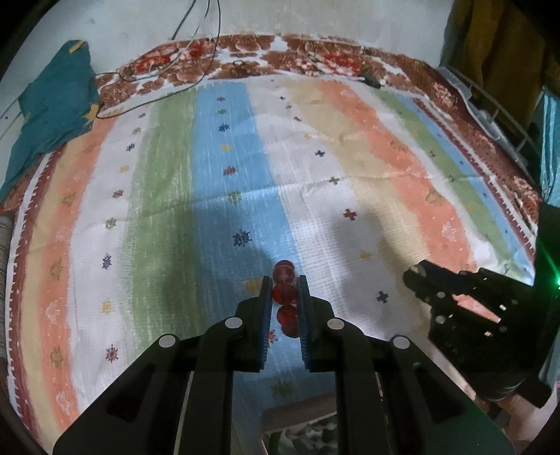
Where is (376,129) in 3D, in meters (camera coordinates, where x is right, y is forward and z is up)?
(0.200, 0.400, 0.221)

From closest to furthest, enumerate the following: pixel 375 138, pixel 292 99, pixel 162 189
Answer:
1. pixel 162 189
2. pixel 375 138
3. pixel 292 99

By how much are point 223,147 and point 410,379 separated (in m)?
0.358

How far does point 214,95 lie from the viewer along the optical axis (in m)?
0.410

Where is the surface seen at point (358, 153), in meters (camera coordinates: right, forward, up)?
(0.130, 0.343, 0.136)

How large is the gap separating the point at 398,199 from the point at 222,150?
28.9cm

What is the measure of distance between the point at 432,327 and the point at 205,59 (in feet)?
2.705

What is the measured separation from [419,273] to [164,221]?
0.963 feet

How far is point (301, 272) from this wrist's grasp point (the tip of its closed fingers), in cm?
10.7

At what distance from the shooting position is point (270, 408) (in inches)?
6.22

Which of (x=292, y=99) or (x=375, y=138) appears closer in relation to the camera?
(x=375, y=138)

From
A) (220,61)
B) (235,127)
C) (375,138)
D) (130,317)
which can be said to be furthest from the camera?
(220,61)

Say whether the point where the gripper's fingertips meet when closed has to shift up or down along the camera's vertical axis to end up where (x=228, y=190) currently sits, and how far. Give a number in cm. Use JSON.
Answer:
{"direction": "up", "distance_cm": 8.9}

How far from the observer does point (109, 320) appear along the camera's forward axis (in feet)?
0.566

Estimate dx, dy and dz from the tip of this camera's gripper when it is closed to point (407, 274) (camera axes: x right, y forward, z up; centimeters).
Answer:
(11.2, 4.0, -0.5)

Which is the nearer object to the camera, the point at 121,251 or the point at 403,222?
the point at 121,251

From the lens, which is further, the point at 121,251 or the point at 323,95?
the point at 323,95

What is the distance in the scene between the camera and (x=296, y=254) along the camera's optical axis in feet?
0.802

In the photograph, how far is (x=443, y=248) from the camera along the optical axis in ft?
0.892

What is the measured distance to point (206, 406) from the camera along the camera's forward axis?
3.8 centimetres

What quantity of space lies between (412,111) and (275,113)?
46.1cm

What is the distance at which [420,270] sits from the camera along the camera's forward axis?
16.9 centimetres

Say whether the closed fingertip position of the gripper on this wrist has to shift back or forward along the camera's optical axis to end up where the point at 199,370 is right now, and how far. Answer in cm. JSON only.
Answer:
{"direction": "back", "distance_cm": 8.1}

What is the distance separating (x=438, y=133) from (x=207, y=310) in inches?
28.45

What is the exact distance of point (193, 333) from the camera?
0.614 feet

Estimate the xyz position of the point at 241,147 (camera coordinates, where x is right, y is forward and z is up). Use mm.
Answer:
(-69, 325, 136)

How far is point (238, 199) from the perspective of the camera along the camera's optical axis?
274 mm
